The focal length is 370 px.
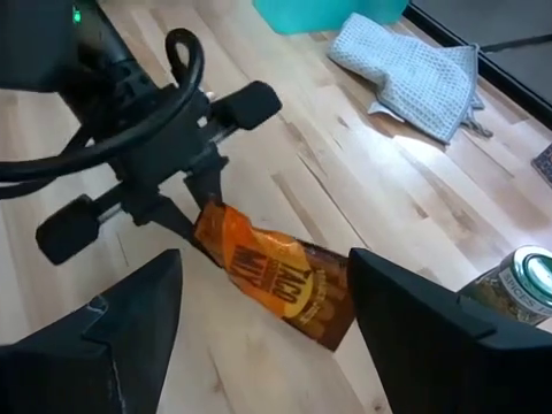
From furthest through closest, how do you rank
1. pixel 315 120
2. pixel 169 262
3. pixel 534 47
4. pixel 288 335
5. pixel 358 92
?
pixel 534 47 > pixel 358 92 > pixel 315 120 > pixel 288 335 > pixel 169 262

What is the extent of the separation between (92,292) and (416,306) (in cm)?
28.4

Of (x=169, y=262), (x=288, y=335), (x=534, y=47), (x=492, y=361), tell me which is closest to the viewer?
(x=492, y=361)

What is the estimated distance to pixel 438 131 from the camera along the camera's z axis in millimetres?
488

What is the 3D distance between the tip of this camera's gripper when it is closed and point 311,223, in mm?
267

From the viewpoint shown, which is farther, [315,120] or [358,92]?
[358,92]

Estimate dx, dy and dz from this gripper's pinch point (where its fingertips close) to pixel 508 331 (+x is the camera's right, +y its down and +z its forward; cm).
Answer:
(3.9, 0.3, -4.4)

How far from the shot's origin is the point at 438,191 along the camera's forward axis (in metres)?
0.435

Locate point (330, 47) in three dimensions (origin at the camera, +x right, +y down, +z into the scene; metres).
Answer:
(0.079, -0.234, 0.555)

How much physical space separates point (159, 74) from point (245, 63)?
0.396 ft

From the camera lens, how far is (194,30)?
0.545 metres

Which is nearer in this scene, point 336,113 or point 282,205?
point 282,205

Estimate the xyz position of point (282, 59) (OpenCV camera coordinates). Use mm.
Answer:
(8, -213, 538)

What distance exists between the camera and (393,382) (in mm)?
86

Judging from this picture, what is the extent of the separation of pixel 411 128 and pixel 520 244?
0.182 m

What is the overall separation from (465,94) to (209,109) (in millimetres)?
403

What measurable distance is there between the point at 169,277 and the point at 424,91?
19.55 inches

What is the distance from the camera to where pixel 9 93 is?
1.322ft

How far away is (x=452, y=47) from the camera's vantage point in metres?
0.577

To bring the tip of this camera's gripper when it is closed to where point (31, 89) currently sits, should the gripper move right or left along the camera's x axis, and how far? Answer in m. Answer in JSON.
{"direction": "left", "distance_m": 0.114}

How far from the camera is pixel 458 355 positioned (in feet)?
0.215

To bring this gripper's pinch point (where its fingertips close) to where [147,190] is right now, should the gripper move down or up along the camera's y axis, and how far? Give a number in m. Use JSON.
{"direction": "up", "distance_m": 0.029}

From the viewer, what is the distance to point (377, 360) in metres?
0.093

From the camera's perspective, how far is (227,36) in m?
0.549

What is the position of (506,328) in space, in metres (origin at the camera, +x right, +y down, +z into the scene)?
(0.039, 0.020, 0.066)

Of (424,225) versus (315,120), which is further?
(315,120)

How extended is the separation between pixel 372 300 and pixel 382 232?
0.302 meters
